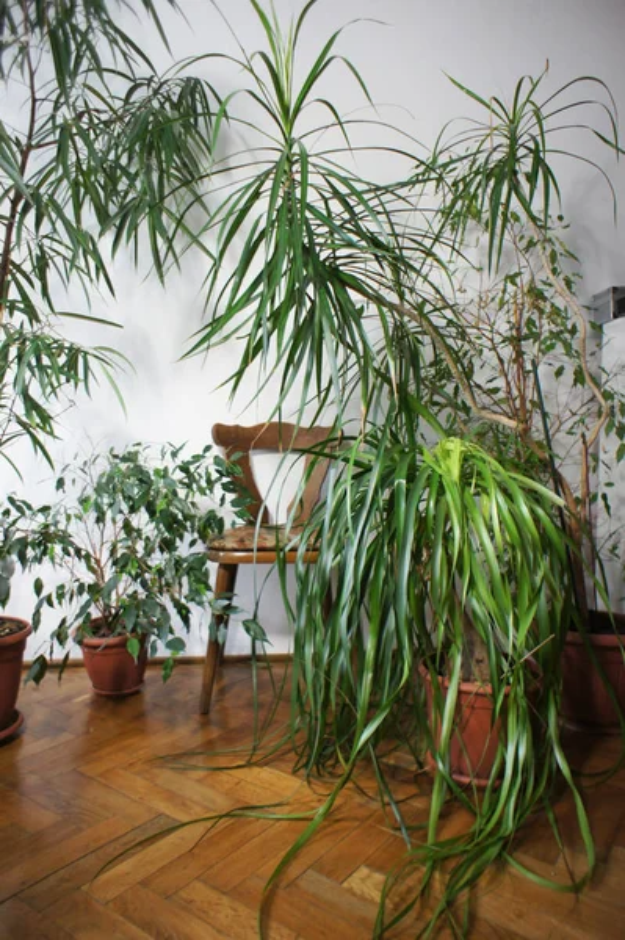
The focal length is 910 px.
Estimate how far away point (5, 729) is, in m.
2.19
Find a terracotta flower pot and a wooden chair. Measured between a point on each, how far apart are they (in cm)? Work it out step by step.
Terracotta flower pot: pixel (113, 665), depth ≈ 244.5 cm
Wooden chair: pixel (259, 531), depth ≈ 237.6 cm
Gap across the image ≈ 53.8 cm
Depth gap = 244.5 - 237.6 = 6.9 cm
Total distance = √(gap across the image² + depth gap²) = √(53.8² + 6.9²) = 54.2 cm
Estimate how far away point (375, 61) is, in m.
2.88
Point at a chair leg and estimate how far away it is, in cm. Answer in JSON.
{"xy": [213, 643], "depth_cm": 229.7}
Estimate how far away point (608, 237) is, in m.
3.00
